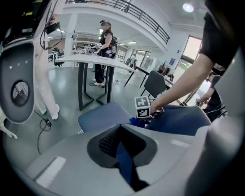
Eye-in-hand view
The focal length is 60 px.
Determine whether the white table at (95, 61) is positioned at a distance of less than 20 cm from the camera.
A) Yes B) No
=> B
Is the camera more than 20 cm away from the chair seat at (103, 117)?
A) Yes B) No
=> A
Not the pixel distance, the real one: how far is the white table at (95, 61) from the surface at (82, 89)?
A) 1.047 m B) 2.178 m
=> A
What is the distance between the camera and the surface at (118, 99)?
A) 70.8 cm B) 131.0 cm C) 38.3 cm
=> B
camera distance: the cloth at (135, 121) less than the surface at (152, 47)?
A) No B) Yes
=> B
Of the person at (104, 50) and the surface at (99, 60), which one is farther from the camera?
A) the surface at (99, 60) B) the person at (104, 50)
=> B
